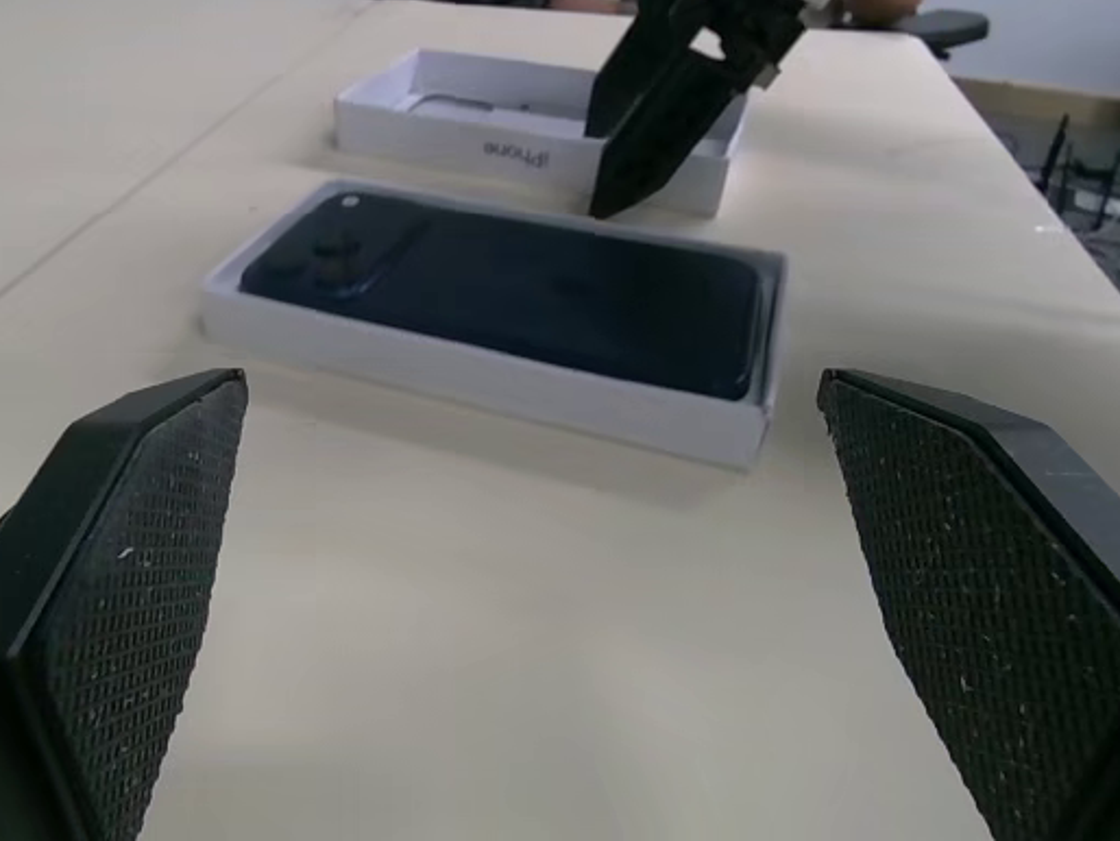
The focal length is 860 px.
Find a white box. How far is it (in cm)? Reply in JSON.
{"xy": [670, 421], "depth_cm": 23.0}
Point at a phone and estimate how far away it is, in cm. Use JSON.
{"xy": [428, 251], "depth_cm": 28.7}
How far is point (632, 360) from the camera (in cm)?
23.8
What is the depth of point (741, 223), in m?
0.347
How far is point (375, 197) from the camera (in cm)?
31.8
